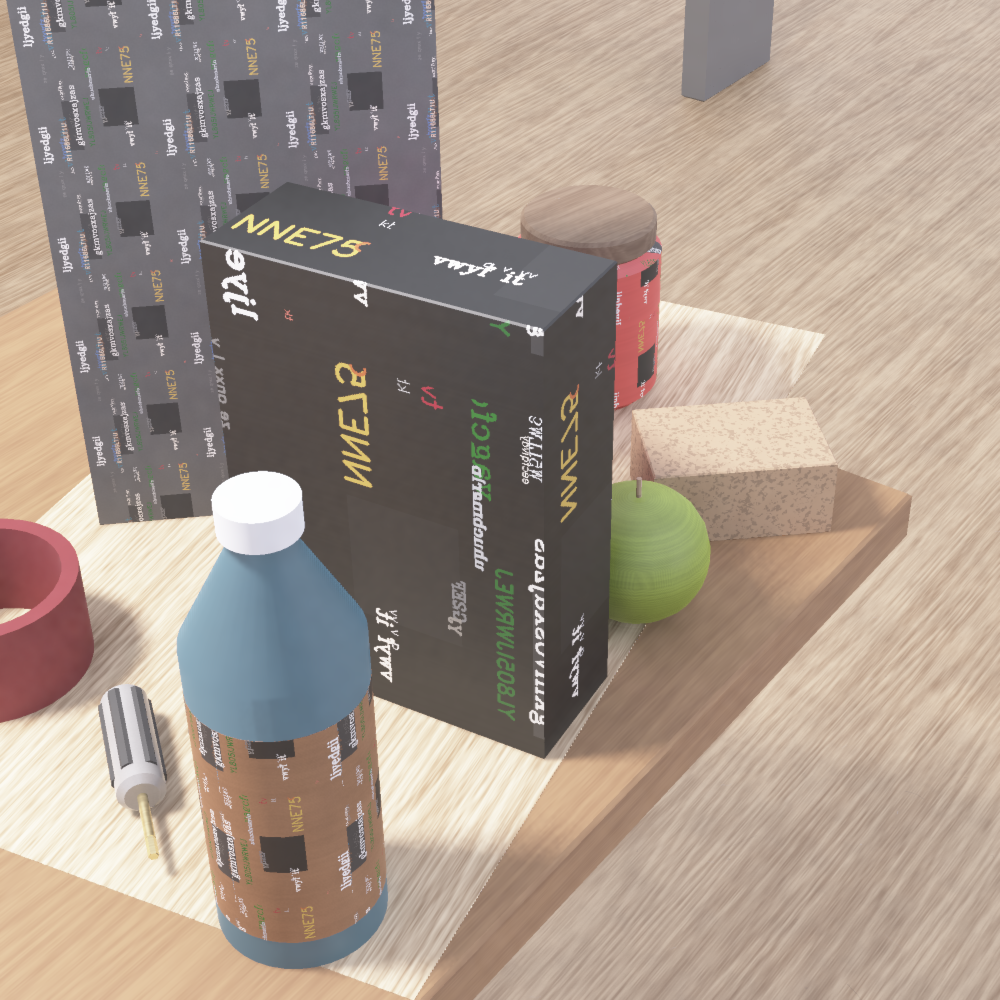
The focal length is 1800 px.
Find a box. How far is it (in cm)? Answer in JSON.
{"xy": [433, 441], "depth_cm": 71.4}
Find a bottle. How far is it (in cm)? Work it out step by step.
Position in the image: (283, 736)
Edges: (188, 727), (374, 712)
Span in pixels = √((374 - 188)² + (727 - 712)²) = 187 px
Actual span ≈ 6.6 cm
Distance = focal length · actual span / span in pixels = 1800 · 6.6 / 187 = 63.5 cm
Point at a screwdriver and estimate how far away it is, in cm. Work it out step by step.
Position in the image: (134, 754)
Edges: (110, 777), (164, 766)
Span in pixels = √((164 - 110)² + (777 - 766)²) = 55 px
Actual span ≈ 2.3 cm
Distance = focal length · actual span / span in pixels = 1800 · 2.3 / 55 = 75.3 cm
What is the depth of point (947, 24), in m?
3.37
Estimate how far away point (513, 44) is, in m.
3.32
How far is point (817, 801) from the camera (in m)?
1.72
